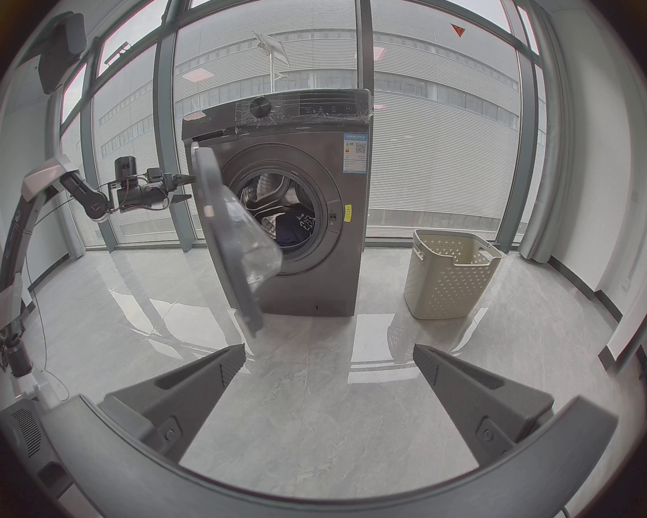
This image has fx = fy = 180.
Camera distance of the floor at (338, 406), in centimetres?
46.9 centimetres
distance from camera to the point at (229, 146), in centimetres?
44.5 centimetres
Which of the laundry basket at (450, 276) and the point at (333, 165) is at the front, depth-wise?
the point at (333, 165)
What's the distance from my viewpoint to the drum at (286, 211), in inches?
23.0 inches
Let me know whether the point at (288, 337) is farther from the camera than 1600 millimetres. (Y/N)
N
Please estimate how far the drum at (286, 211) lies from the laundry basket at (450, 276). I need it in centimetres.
65.3 centimetres
